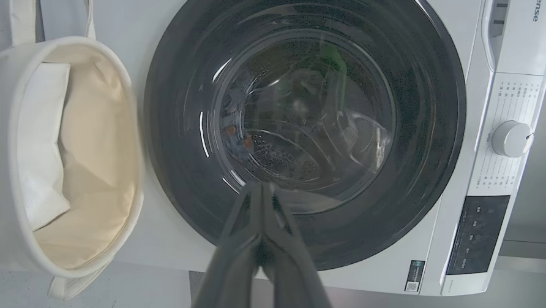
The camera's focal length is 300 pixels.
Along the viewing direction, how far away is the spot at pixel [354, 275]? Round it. 20 inches
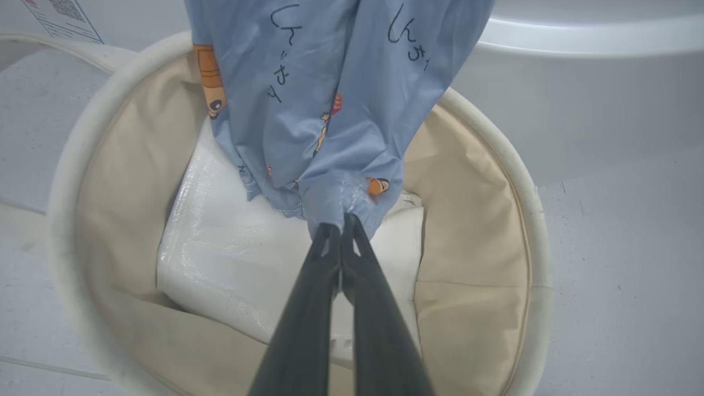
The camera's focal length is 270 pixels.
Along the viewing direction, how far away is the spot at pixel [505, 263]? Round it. 8 inches
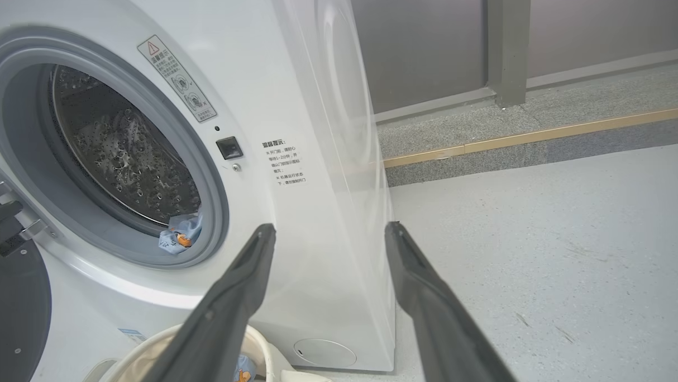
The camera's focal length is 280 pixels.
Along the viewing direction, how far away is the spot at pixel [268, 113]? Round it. 9 inches
